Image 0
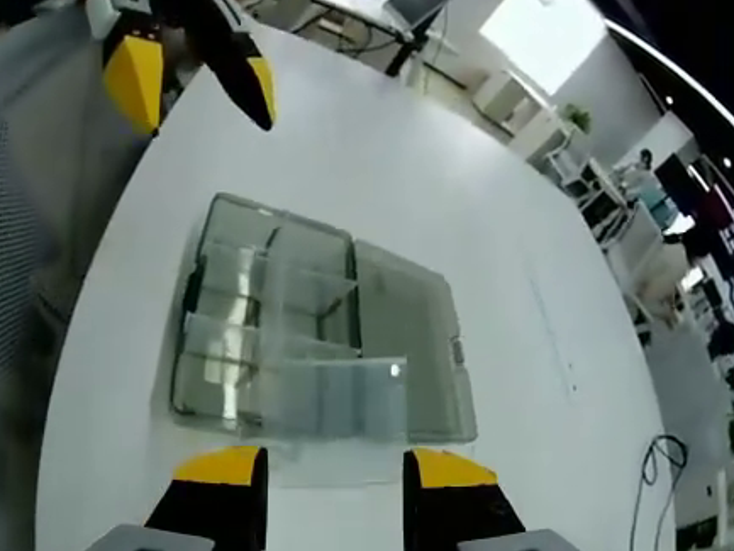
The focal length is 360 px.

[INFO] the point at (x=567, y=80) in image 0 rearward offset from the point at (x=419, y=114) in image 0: 343 cm
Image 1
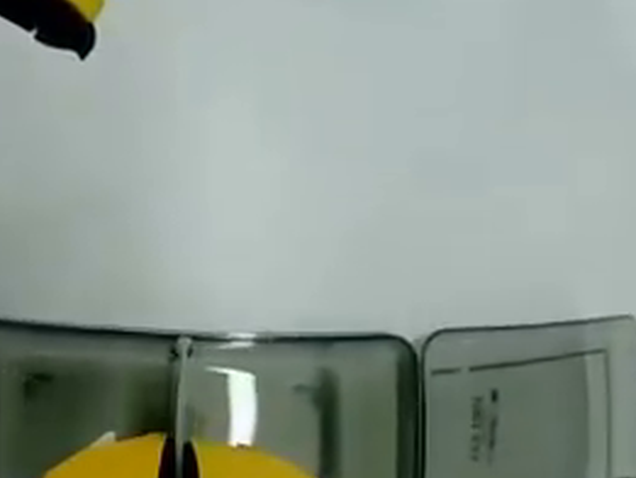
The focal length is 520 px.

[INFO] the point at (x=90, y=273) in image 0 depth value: 20 cm
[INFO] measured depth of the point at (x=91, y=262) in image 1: 15 cm
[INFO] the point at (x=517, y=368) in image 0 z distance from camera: 40 cm
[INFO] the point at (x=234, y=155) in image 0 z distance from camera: 35 cm
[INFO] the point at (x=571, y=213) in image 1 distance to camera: 23 cm
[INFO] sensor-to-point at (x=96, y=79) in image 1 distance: 18 cm
